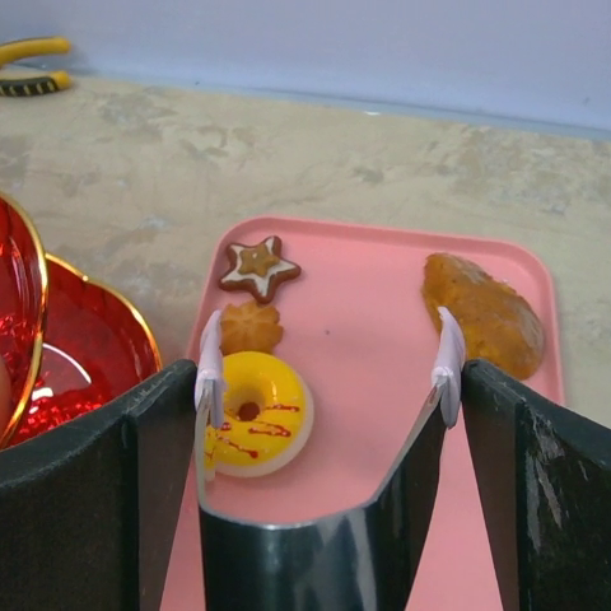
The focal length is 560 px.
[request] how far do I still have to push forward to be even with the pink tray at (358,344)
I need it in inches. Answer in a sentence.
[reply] Looking down the gripper's axis, the fingertips are behind the pink tray at (358,344) by 4.7 inches.
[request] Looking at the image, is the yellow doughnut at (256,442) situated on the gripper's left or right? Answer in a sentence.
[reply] In the photo, the yellow doughnut at (256,442) is found to the left of the gripper.
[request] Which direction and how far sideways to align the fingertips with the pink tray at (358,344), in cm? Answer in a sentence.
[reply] In the left-right direction, the pink tray at (358,344) is displaced from the claw by 1.5 centimetres right.
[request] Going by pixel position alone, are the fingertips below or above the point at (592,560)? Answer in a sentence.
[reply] The fingertips appear above the point at (592,560) in the photo.
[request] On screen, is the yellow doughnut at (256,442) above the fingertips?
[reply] No.
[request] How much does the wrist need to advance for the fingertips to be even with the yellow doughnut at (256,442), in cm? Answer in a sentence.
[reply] The fingertips would come level with the yellow doughnut at (256,442) after a forward move of 4.3 centimetres.
